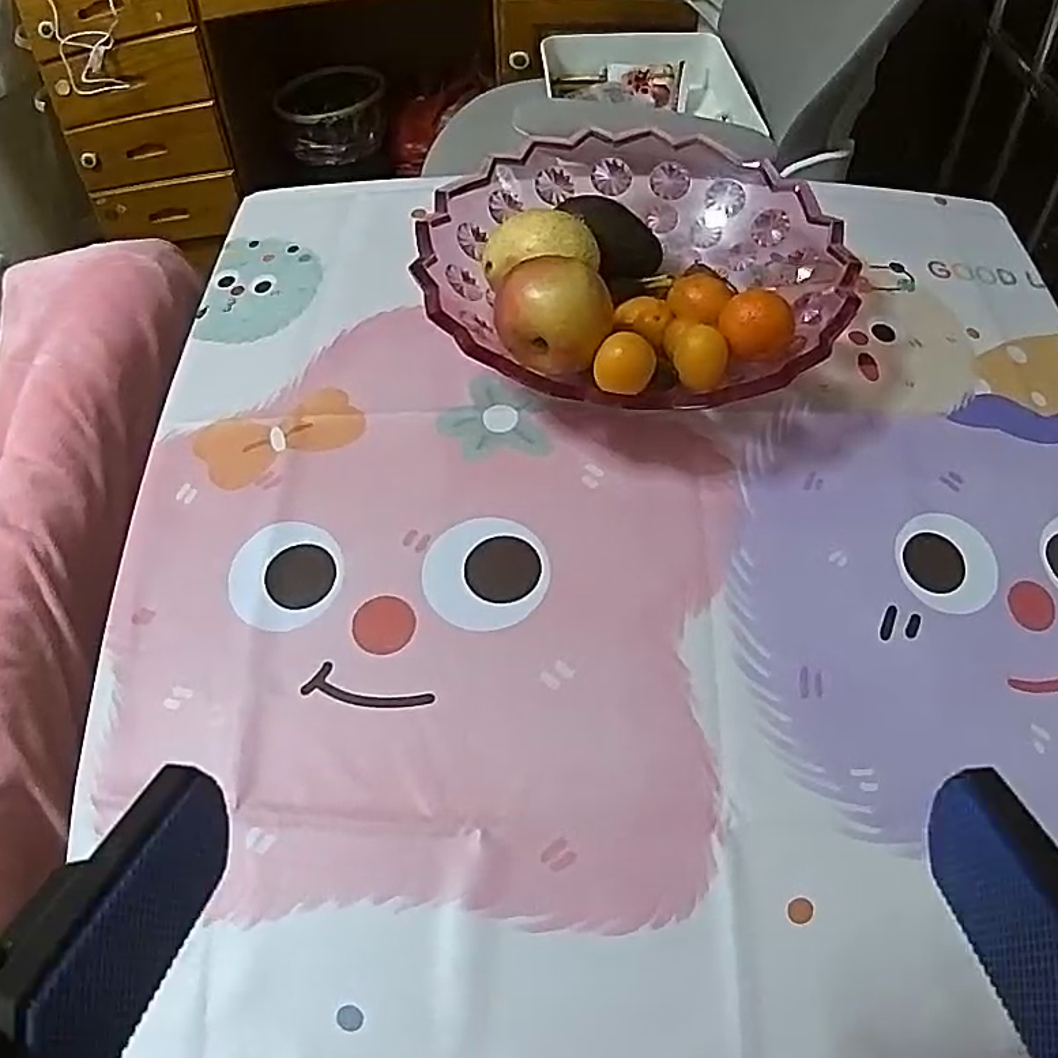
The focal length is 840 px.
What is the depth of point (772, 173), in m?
0.539
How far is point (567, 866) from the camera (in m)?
0.368
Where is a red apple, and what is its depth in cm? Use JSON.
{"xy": [550, 313], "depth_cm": 42.7}
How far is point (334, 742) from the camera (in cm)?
39.8
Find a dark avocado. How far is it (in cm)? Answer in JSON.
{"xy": [622, 236], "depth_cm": 52.8}
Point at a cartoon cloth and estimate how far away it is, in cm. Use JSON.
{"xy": [575, 651], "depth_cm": 42.6}
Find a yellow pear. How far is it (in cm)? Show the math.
Pixel: (541, 243)
Edge pixels: (481, 253), (593, 235)
Size in the image = √((593 - 481)² + (253 - 235)²) = 113 px
Physical size ≈ 6.9 cm
Distance = focal length × physical size / size in the image = 840 × 6.9 / 113 = 51.3 cm
